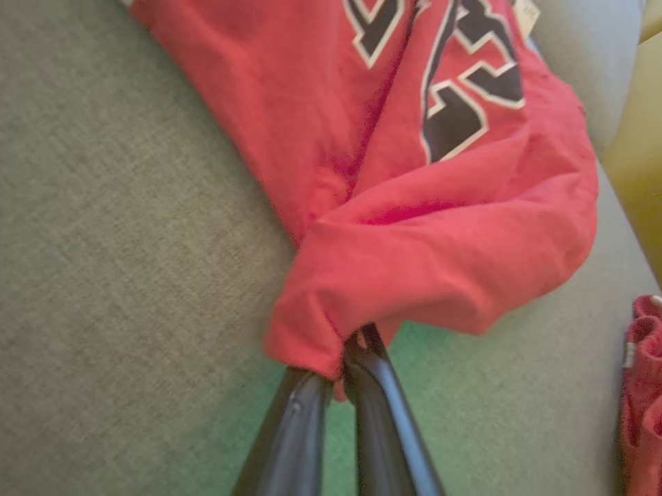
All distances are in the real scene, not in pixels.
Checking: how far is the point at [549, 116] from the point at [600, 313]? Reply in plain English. The estimated distance from the point at [600, 313] to the point at [549, 116] is 128 millimeters.
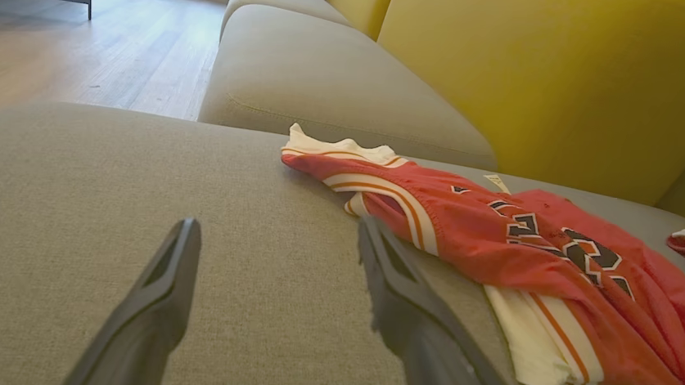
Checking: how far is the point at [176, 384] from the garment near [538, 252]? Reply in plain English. The estimated distance from the garment near [538, 252] to the point at [176, 384] is 256 millimeters.
